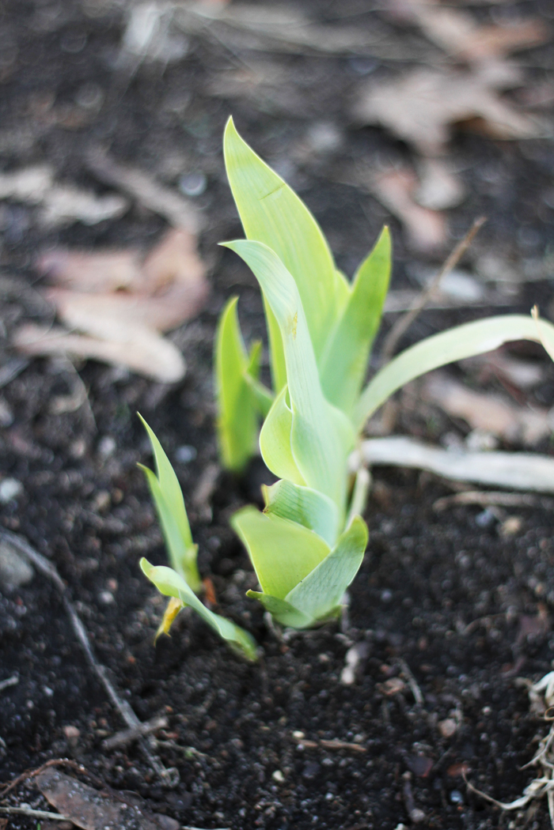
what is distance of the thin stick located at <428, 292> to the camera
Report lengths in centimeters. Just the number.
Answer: 23.7
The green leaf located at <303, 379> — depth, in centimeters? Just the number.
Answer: 19.2
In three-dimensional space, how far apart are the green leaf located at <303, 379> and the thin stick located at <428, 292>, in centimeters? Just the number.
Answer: 6.1
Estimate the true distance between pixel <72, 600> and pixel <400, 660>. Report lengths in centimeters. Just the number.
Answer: 8.9
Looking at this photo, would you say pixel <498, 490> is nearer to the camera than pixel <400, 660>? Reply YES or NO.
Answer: NO.
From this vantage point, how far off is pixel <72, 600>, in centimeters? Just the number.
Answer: 24.9
